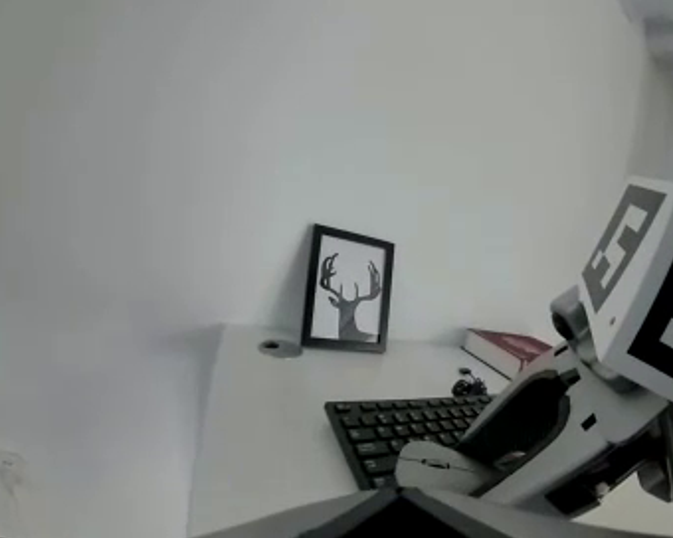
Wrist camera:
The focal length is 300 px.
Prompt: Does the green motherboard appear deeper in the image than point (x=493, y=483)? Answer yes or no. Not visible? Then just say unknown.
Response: unknown

